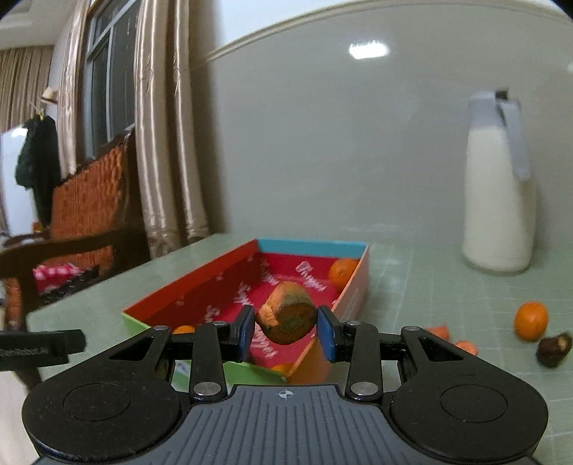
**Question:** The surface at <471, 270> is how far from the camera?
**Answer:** Around 332 mm.

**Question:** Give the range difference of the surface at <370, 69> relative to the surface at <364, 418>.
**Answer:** Around 394 mm deeper.

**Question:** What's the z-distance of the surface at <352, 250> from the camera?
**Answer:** Looks like 328 mm.

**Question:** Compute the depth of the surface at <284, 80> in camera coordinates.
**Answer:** 545 mm.

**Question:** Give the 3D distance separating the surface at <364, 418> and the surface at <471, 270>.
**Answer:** Looks like 388 mm.

